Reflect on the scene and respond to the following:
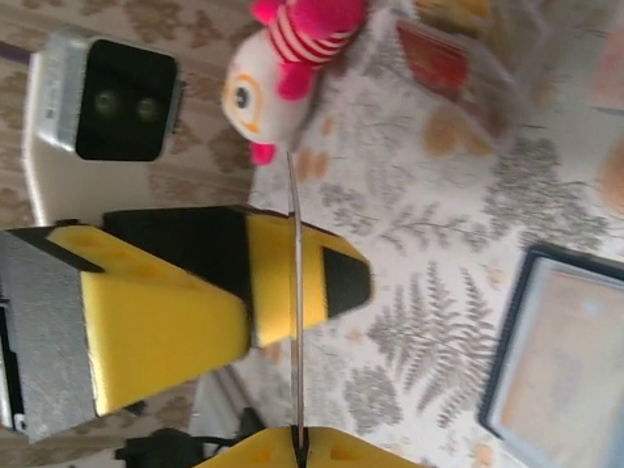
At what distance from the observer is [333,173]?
48.8cm

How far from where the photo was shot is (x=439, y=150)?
14.06 inches

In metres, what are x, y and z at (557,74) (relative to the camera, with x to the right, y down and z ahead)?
(0.131, -0.085, 0.280)

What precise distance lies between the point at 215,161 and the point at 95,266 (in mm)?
617

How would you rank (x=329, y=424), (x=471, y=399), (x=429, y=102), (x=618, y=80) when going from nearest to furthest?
(x=618, y=80) → (x=471, y=399) → (x=429, y=102) → (x=329, y=424)

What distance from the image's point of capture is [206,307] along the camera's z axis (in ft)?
0.40

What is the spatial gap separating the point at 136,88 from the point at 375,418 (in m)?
0.29

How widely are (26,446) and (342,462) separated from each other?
0.77 m

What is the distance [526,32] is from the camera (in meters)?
0.27

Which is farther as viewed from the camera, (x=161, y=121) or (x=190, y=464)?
(x=190, y=464)

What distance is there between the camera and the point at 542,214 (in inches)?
10.80

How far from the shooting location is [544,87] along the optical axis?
11.23 inches

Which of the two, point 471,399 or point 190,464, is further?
point 190,464

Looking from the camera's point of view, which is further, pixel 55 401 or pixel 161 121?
pixel 161 121

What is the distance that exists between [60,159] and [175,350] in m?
0.10

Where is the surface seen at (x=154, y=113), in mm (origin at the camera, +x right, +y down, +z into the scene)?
(-60, -46, 195)

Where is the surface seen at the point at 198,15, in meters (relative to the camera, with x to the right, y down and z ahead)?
(-0.148, -0.284, 0.672)

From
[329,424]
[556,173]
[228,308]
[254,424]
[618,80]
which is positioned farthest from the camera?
[254,424]

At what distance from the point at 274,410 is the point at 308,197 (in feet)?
0.74

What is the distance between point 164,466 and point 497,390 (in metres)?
0.30

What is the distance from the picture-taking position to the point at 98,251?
134mm

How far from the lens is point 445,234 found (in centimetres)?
33.8

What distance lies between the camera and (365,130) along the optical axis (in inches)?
17.71
